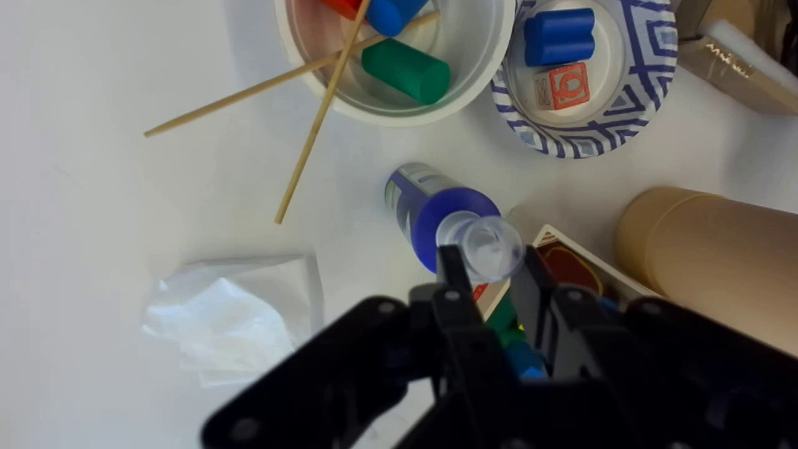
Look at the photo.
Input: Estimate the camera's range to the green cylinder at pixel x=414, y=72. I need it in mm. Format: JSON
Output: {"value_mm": 303}
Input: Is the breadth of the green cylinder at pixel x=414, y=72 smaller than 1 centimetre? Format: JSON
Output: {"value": false}
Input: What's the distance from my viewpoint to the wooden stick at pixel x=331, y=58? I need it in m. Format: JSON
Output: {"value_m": 0.298}
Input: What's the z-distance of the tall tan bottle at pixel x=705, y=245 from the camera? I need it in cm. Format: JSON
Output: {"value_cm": 33.3}
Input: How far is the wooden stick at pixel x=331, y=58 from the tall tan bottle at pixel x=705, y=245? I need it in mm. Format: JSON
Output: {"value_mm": 296}
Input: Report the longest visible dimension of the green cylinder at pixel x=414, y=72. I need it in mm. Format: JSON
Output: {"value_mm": 66}
